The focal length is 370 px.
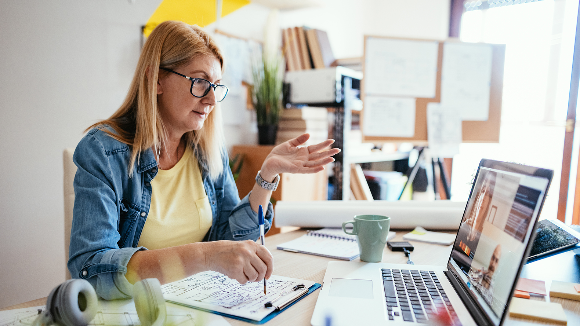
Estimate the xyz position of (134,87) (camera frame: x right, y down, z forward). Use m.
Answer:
(-0.42, -0.20, 1.00)

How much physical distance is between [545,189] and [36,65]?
1.77 m

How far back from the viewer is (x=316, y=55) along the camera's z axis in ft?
8.42

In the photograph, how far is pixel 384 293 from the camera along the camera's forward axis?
2.13 ft

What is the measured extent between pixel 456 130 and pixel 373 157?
1.96 ft

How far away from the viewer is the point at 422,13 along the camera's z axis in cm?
342

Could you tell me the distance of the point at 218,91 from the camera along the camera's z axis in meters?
1.10

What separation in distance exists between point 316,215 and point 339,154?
1.24 metres

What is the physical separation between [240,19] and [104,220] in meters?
1.93

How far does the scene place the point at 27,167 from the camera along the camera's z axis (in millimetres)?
1525

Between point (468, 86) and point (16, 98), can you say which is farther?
point (468, 86)

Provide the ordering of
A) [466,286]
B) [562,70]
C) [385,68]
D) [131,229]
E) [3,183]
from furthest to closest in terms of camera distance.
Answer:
[562,70] > [385,68] > [3,183] > [131,229] > [466,286]

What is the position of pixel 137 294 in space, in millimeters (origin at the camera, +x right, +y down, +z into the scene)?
(-164, 141, 400)

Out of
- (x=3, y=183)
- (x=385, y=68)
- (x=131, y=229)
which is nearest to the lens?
(x=131, y=229)

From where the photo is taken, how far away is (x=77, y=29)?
164 cm

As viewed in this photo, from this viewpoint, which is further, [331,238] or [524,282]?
[331,238]

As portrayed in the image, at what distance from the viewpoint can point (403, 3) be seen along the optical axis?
11.4ft

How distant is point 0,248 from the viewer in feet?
4.82

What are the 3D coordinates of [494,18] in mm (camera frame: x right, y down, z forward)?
(1762, -1250, 3215)

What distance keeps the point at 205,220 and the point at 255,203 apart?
0.16 m

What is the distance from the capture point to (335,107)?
238 centimetres

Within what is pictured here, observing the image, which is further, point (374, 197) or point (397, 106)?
point (374, 197)

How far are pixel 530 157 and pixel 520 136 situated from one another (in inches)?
7.5
